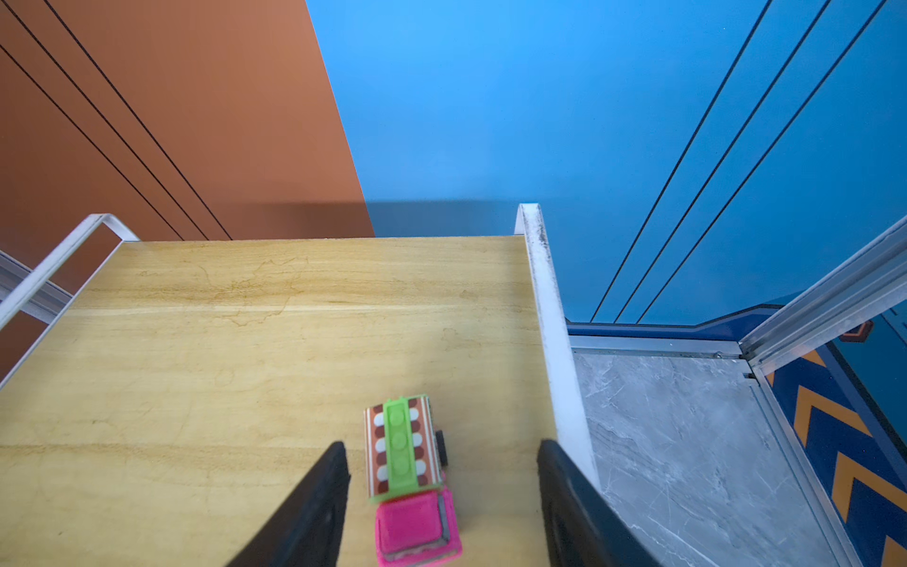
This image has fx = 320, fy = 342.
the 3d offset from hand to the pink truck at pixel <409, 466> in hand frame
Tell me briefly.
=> 1.2 centimeters left, 1.6 centimeters down and 0.8 centimeters forward, gripper frame.
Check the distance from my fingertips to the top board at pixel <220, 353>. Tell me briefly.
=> Around 14.6 centimeters, I'd say.
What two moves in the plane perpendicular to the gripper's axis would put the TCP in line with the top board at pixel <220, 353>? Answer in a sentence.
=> Aligning the claw with the top board at pixel <220, 353> in the gripper's own frame takes 12.3 centimeters left and 2.5 centimeters down.
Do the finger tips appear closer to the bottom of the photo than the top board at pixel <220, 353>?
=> Yes.
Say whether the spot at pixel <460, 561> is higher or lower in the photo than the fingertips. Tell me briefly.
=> The spot at pixel <460, 561> is lower in the photo.
